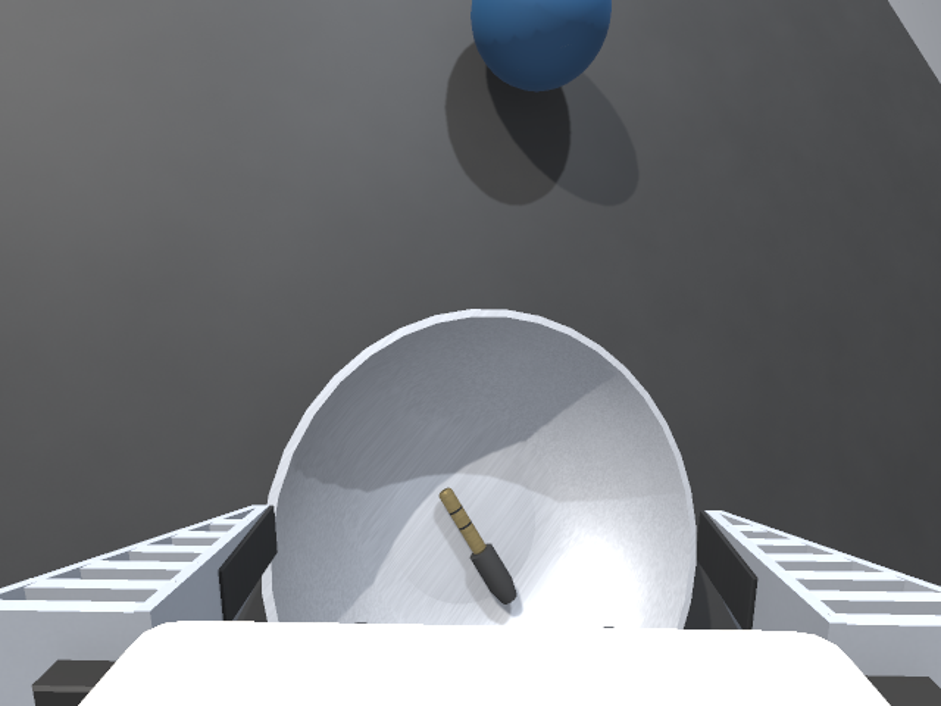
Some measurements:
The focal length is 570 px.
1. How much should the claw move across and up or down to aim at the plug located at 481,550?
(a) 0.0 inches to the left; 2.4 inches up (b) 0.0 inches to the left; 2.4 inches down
b
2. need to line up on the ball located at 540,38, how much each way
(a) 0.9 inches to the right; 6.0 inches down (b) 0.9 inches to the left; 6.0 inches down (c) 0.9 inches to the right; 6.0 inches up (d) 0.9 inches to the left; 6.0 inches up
c
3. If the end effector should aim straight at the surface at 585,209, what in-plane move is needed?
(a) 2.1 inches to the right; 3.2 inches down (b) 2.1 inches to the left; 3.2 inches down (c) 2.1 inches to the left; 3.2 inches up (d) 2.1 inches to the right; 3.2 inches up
d
